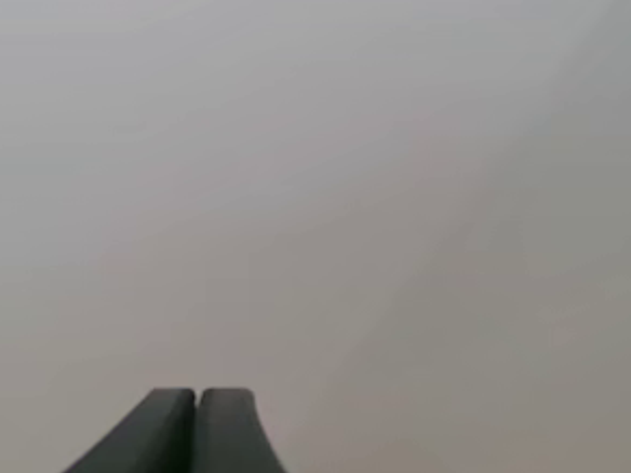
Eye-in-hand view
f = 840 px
**Is the spot at (279, 394) more than 100 centimetres from where the picture was taken? True or false?**
False.

**Estimate the distance from the camera to the spot at (565, 437). Round it. Tell me briefly.**
The spot at (565, 437) sits about 63 centimetres away.

**Need the closer of the spot at (152, 441) and the spot at (368, 409) to the camera. Tell me briefly.**
The nearer one is the spot at (152, 441).

**distance camera the spot at (225, 9)
Round it. Tell me briefly.**
Estimated at 50 centimetres.

**depth of the spot at (377, 39)
Round it. Tell me briefly.**
Close to 52 centimetres.

**how far away is the spot at (307, 314) from the camera in this shot
Round it. Tell me briefly.**
Depth: 55 centimetres.

**Please determine how far apart the spot at (377, 39) and the spot at (565, 437) are. Round it. Tell me briefly.**
33 centimetres

